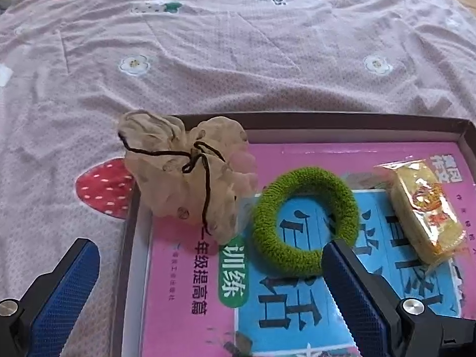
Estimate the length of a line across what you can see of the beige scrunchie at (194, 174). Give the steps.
Real span ≈ 9.9 cm
Edges: (118, 133), (253, 194)
Span in pixels = √((253 - 118)² + (194 - 133)²) = 148 px
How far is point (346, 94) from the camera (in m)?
0.274
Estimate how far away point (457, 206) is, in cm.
20.4
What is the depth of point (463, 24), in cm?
39.0
